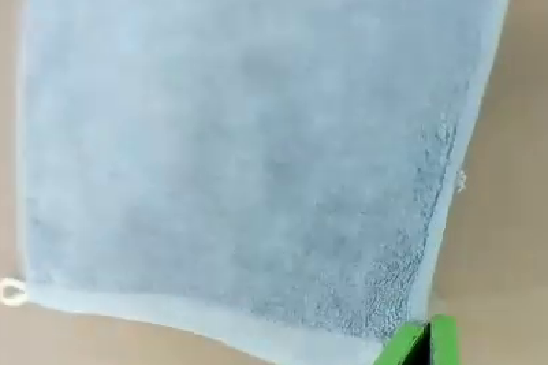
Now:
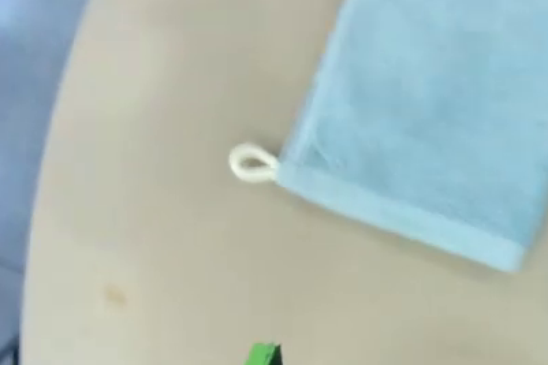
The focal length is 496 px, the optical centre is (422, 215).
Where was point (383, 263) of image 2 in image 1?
[133, 357]
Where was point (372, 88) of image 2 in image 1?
[62, 190]
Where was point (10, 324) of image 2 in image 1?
out of view
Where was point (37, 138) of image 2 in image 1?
hidden
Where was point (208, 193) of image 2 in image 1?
[3, 325]
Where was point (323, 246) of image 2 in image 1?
[86, 352]
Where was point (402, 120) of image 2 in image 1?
[92, 213]
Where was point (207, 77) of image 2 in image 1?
out of view
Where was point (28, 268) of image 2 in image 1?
out of view
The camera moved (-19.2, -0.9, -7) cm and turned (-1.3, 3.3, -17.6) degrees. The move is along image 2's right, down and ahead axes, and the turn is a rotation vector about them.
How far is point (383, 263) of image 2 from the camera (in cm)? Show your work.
Same point in image 1: (133, 357)
Lens distortion: too large to triangulate
Estimated depth ≈ 33.2 cm
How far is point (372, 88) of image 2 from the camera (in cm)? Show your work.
Same point in image 1: (62, 190)
Lens distortion: too large to triangulate
Estimated depth ≈ 31.0 cm
